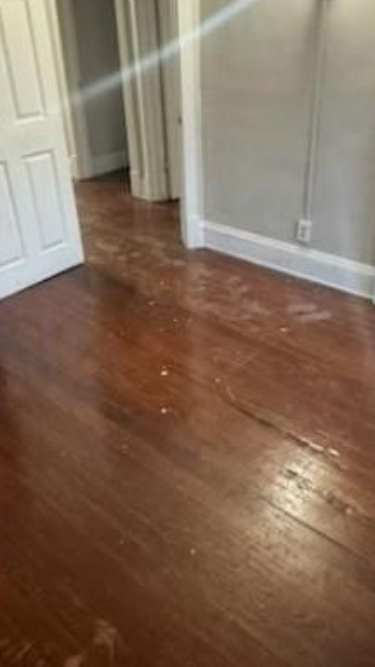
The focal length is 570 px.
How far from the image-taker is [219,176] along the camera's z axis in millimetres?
3847

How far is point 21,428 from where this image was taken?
8.08 feet

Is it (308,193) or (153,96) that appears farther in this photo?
(153,96)

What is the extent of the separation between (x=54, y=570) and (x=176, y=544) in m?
0.39

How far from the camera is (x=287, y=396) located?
256 cm

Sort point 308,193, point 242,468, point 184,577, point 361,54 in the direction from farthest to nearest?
point 308,193
point 361,54
point 242,468
point 184,577

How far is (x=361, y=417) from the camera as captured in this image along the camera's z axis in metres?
2.42

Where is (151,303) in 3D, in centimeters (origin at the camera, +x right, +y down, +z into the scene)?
(-21, -18, 342)

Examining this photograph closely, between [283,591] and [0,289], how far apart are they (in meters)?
2.48

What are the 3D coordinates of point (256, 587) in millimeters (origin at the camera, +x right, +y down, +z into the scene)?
(210, 769, 1747)

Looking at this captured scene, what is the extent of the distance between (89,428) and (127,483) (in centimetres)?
38

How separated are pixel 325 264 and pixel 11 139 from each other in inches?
77.2

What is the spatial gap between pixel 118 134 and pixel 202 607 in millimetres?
5320

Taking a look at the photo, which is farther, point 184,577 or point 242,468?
point 242,468

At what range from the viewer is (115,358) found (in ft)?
9.51

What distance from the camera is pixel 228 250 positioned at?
4002mm

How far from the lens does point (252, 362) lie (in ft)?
9.25

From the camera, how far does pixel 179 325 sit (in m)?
3.17

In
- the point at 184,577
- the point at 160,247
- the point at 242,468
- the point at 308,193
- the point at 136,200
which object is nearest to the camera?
the point at 184,577

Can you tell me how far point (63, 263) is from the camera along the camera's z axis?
12.5 feet

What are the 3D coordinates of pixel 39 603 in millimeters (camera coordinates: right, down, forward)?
(-439, 803, 1753)

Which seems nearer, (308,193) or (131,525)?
(131,525)

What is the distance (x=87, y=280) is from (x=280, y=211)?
131cm
